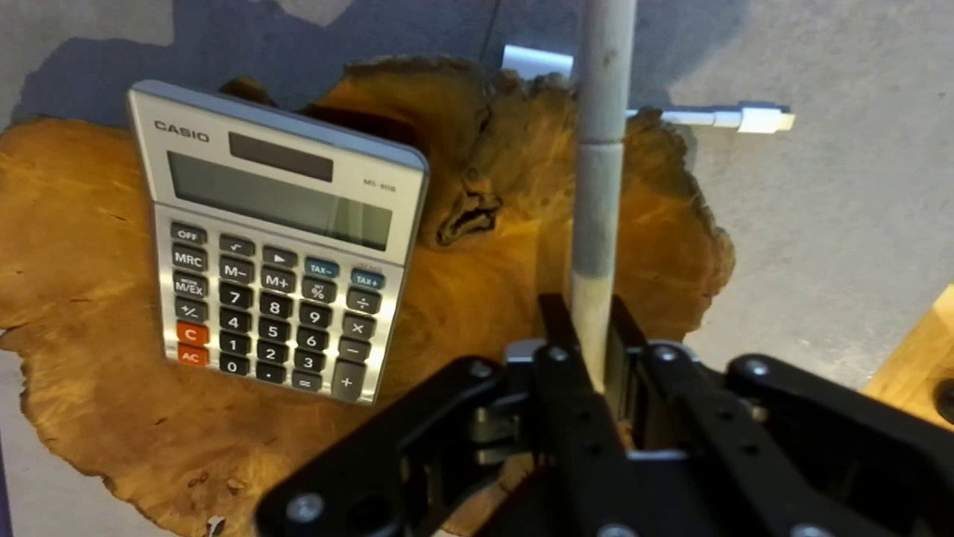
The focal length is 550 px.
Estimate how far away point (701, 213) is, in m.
0.182
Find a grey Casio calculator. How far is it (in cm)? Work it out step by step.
Position in the image: (286, 192)
Edges: (154, 218), (404, 276)
Apparent span = √((404 − 154)² + (276 − 218)²) = 257 px
True span ≈ 9.9 cm
Distance from the camera = focal length × true span ÷ apparent span = 550 × 9.9 ÷ 257 = 21.2 cm
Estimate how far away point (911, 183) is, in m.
0.217
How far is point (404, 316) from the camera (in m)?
0.245
